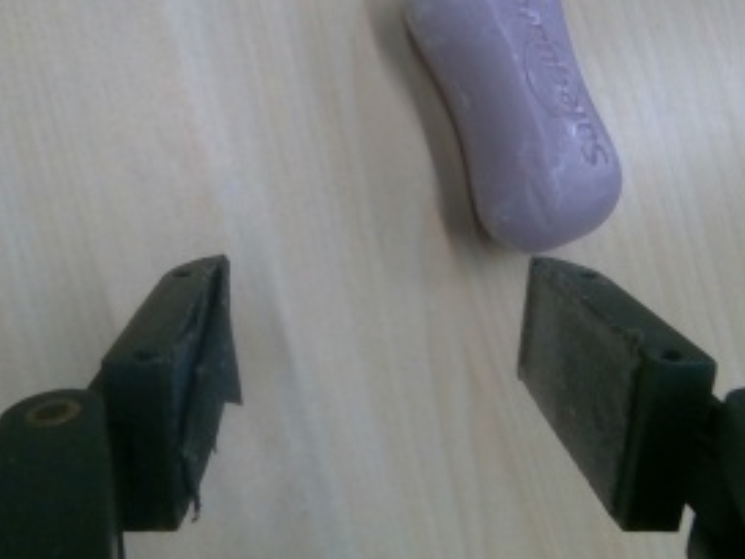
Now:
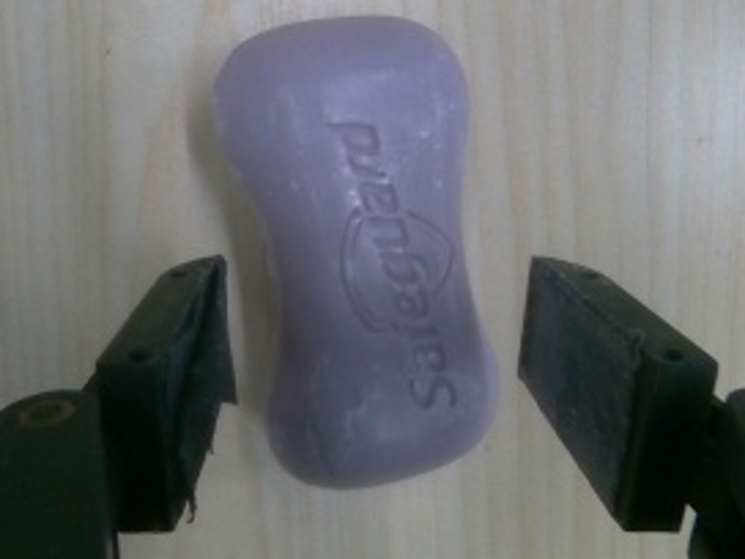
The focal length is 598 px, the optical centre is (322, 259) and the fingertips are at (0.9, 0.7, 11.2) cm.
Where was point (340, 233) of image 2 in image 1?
[522, 54]
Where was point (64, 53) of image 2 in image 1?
out of view
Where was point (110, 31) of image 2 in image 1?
out of view
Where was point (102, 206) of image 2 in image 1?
[334, 93]
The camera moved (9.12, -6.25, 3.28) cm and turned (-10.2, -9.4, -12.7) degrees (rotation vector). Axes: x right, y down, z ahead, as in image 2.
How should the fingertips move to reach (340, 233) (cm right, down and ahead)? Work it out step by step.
In image 1: (522, 54)
Lens distortion: small
With the camera's turn undone = (522, 54) rotated by (10.2, 9.4, 12.7) degrees = (721, -26)
Parallax in x = 721 − 340 = 381 px
Pixels from centre = 721 − 322 = 399 px
Depth = (focal length × move right − pixels from centre × move ahead) / parallax = (598 × 9.12 − 399 × 3.28) / 381 = (5453.76 − 1308.72) / 381 = 4145.04 / 381 = 10.9 cm
Right of the camera = (x − centre x) × depth / focal length = (340 − 322) × 10.9 / 598 = 0.3 cm
Down from the camera = (y − centre y) × depth / focal length = (233 − 259) × 10.9 / 598 = -0.5 cm
Offset = (right, down, depth) − fingertips = (0.3, -0.5, 10.9) − (0.9, 0.7, 11.2) = (-0.6, -1.2, -0.3) cm
Between the fingers? maybe
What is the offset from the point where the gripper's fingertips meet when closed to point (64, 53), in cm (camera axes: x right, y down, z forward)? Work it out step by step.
In image 1: out of view, so can't triangulate
Estimated depth ≈ 12.1 cm
Right of the camera = (x − centre x) × depth / focal length = (64 − 322) × 12.1 / 598 = -5.2 cm
Down from the camera = (y − centre y) × depth / focal length = (53 − 259) × 12.1 / 598 = -4.2 cm
Offset = (right, down, depth) − fingertips = (-5.2, -4.2, 12.1) − (0.9, 0.7, 11.2) = (-6.1, -4.9, 0.9) cm
Between the fingers? no
